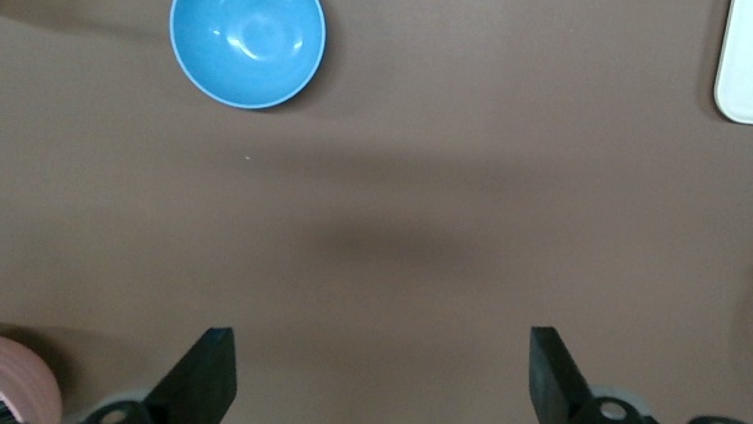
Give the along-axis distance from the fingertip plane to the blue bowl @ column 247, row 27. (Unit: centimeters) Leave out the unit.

31.9

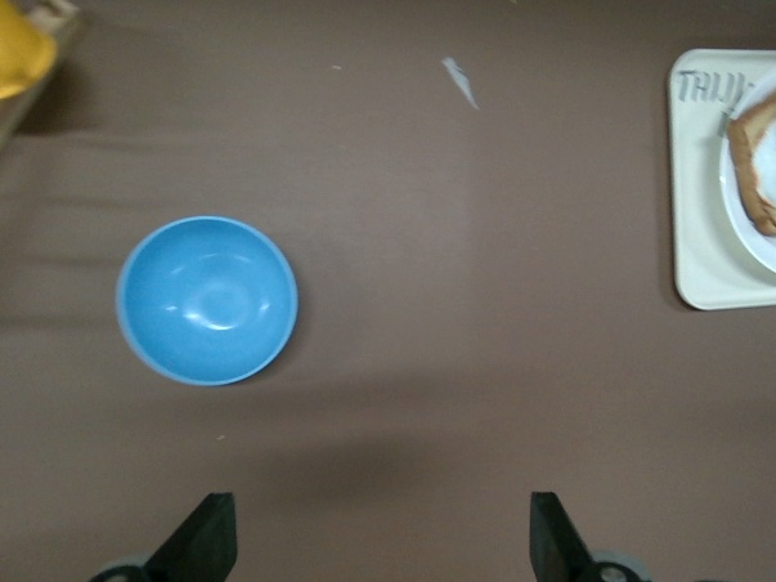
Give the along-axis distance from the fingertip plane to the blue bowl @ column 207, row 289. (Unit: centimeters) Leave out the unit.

27.3

